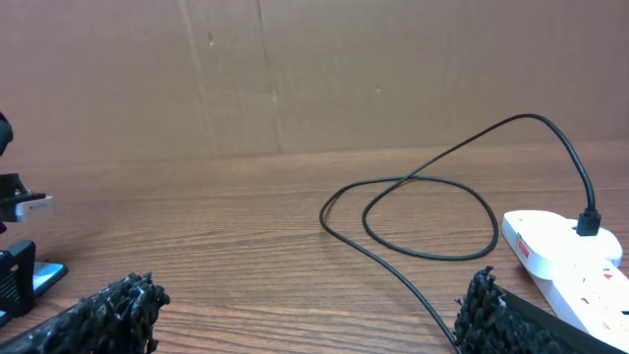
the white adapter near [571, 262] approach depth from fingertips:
6 inches
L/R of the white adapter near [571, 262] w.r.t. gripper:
right
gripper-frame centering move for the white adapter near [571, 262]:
9 inches right and 4 inches down
